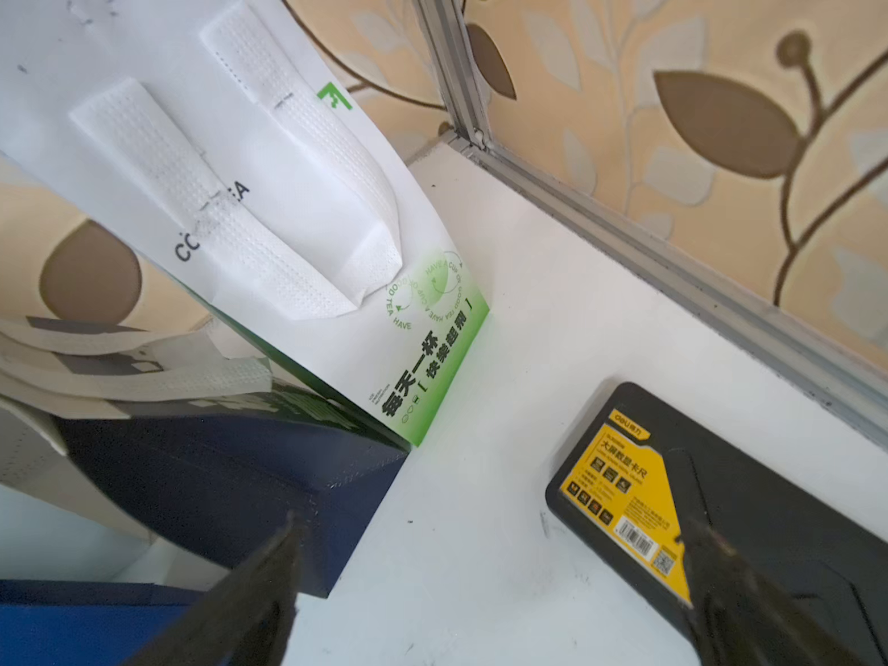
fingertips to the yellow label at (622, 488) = 14.9 cm.
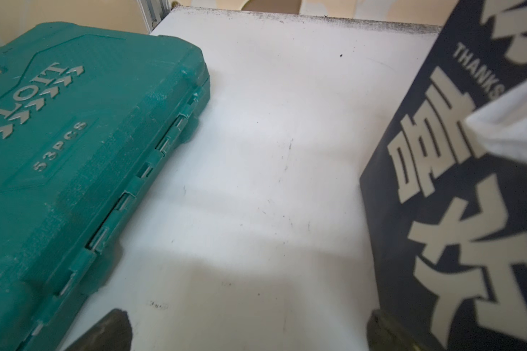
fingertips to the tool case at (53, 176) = 12.6 cm.
